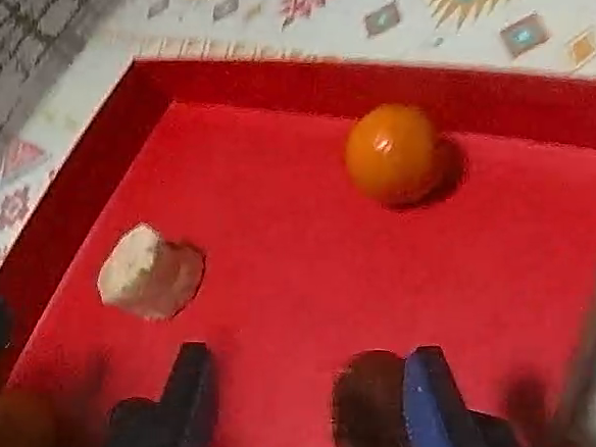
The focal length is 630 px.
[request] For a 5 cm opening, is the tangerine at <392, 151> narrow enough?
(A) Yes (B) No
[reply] (A) Yes
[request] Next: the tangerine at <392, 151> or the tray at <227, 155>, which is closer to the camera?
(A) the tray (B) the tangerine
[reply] (B) the tangerine
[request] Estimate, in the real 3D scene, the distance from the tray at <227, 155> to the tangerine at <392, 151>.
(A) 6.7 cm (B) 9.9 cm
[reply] (B) 9.9 cm
